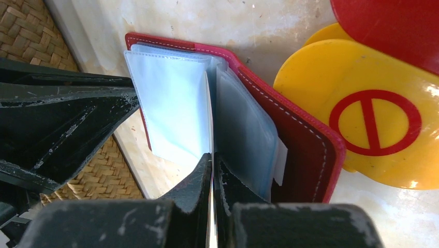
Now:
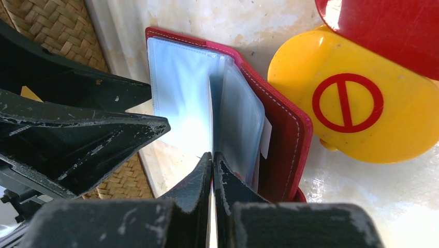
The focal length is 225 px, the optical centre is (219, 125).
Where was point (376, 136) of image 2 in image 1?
[411, 160]
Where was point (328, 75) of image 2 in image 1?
[350, 92]
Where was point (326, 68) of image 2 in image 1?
[347, 85]
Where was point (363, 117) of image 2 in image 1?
[394, 139]
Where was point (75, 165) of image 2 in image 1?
moved
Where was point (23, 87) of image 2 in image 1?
out of view
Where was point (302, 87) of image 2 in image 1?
[316, 106]
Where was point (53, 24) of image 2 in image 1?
[14, 40]
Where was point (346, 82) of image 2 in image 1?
[373, 100]
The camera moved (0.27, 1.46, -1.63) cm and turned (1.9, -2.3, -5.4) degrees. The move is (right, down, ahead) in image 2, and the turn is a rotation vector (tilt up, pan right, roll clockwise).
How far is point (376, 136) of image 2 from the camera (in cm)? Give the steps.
Same point in image 1: (411, 160)
Lens distortion: small
Corrected for the turn = (411, 160) rotated by (-1.9, 2.3, 5.4) degrees = (424, 188)
Disparity in y = 188 - 136 = 52 px
Pixels from centre = 188 - 125 = 63 px
Depth = (focal length × move down - pixels from centre × move ahead) / disparity = (225 × 1.46 - 63 × (-1.63)) / 52 = (328.5 - (-102.69)) / 52 = 431.19 / 52 = 8.3 cm
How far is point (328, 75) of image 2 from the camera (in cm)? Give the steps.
Same point in image 1: (350, 92)
Lens distortion: small
Corrected for the turn = (350, 92) rotated by (-1.9, 2.3, 5.4) degrees = (364, 112)
Disparity in y = 112 - 75 = 37 px
Pixels from centre = 112 - 125 = -13 px
Depth = (focal length × move down - pixels from centre × move ahead) / disparity = (225 × 1.46 - (-13) × (-1.63)) / 37 = (328.5 - 21.19) / 37 = 307.31 / 37 = 8.3 cm
